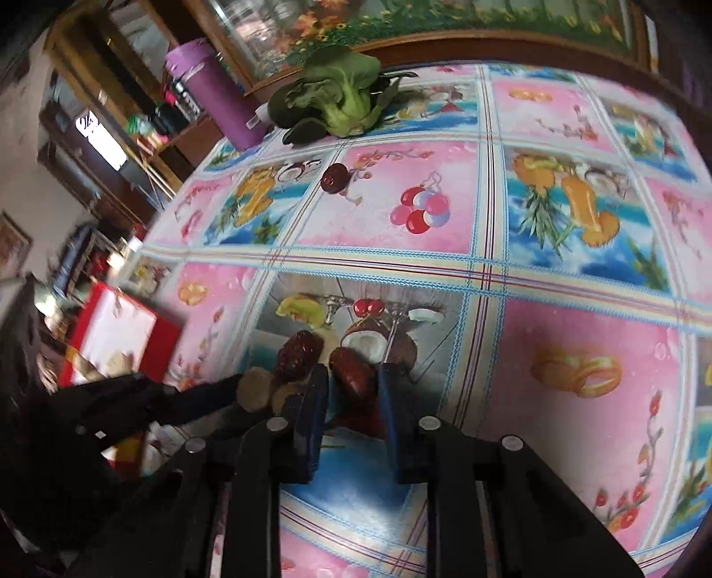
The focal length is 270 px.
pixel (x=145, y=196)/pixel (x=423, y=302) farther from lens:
Pixel (x=145, y=196)
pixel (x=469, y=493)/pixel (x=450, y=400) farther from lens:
Pixel (x=450, y=400)
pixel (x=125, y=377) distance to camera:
11.7 centimetres
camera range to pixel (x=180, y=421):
11.7 centimetres
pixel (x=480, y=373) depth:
11.2 centimetres
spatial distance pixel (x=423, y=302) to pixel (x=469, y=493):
10.1 centimetres
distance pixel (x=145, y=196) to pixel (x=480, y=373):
407.7 centimetres
